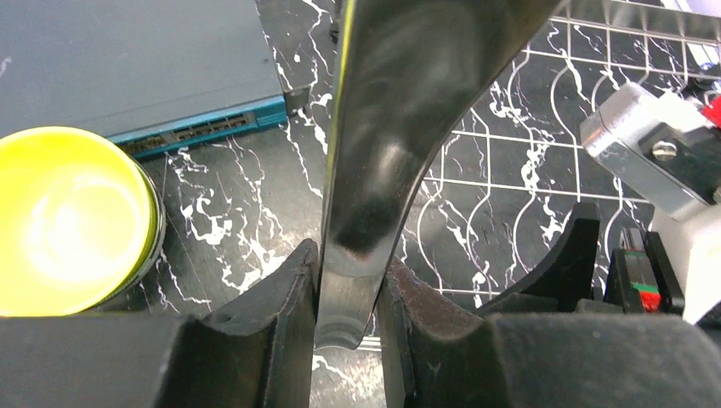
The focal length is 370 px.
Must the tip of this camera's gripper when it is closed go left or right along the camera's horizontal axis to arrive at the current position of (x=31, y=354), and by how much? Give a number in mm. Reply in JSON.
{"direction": "left", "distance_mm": 25}

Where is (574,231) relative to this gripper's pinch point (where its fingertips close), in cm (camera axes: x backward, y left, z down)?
(-2.2, -10.6, -0.6)

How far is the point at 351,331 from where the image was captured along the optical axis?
5.03 inches

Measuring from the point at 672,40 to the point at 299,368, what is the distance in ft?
1.692

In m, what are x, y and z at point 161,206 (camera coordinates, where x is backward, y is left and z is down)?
(-0.263, 0.138, -0.001)

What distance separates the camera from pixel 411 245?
1.034ft

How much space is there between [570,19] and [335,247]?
0.427m

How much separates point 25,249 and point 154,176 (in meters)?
0.096

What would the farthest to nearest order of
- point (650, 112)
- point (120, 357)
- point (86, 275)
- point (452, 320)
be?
point (86, 275) → point (650, 112) → point (452, 320) → point (120, 357)

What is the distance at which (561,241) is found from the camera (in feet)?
0.588

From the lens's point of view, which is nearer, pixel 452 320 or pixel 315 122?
pixel 452 320

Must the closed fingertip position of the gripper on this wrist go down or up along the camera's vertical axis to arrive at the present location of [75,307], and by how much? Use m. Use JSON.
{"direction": "down", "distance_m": 0.040}

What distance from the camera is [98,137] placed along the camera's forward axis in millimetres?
221

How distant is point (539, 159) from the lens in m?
0.346

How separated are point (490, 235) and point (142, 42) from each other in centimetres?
32.3

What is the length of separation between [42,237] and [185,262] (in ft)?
0.300

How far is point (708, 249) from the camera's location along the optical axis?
0.352ft

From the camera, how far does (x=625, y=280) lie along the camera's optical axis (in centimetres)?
12.7

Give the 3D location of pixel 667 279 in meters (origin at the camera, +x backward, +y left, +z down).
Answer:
(-0.121, -0.105, 0.024)

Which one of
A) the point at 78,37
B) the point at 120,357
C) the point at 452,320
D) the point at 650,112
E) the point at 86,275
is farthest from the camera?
the point at 78,37

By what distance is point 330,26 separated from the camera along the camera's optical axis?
346 millimetres

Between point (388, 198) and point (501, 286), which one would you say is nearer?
point (388, 198)

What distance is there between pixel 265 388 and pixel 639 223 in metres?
0.405

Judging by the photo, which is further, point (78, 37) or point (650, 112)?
point (78, 37)

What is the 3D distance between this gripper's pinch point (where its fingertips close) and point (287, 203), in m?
0.170

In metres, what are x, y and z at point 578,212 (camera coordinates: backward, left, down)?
(-0.171, -0.105, 0.002)

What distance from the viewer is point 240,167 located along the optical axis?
12.20 inches
